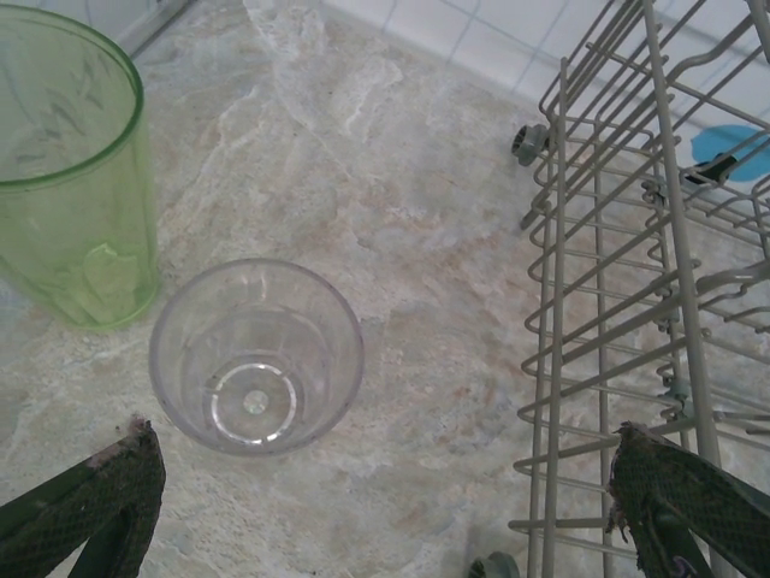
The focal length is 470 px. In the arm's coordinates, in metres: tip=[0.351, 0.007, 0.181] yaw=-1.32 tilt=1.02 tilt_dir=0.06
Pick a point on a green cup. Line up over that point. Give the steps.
Green cup: at (78, 246)
Where the gripper would land: (290, 514)
Offset right in the picture ≈ -0.098 m
Offset up in the picture ≈ 0.083 m
Picture right, in the arm's axes = (cos(yaw), sin(yaw)) = (cos(-1.32), sin(-1.32)) = (0.248, -0.969)
Picture up, in the arm's axes = (-sin(yaw), cos(yaw)) = (0.969, 0.248)
Move = offset right · picture right + offset up · picture up = -0.098 · (0.248, -0.969) + 0.083 · (0.969, 0.248) = (0.056, 0.116) m
Target = tip + move = (0.351, 0.007) + (0.056, 0.116) = (0.407, 0.123) m
Length of the move = √(0.056² + 0.116²) = 0.129 m
Lined up to begin with (within 0.02 m)? 0.129 ≥ 0.02, so no
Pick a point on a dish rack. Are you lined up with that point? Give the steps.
Dish rack: at (688, 312)
Where the gripper would land: (290, 514)
Offset right in the picture ≈ 0.114 m
Offset up in the picture ≈ 0.055 m
Picture right, in the arm's axes = (cos(yaw), sin(yaw)) = (cos(-1.32), sin(-1.32)) = (0.248, -0.969)
Picture up, in the arm's axes = (-sin(yaw), cos(yaw)) = (0.969, 0.248)
Move = offset right · picture right + offset up · picture up = 0.114 · (0.248, -0.969) + 0.055 · (0.969, 0.248) = (0.082, -0.097) m
Target = tip + move = (0.351, 0.007) + (0.082, -0.097) = (0.433, -0.090) m
Length of the move = √(0.082² + (-0.097)²) = 0.127 m
Lined up (within 0.02 m)? 0.127 ≥ 0.02, so no
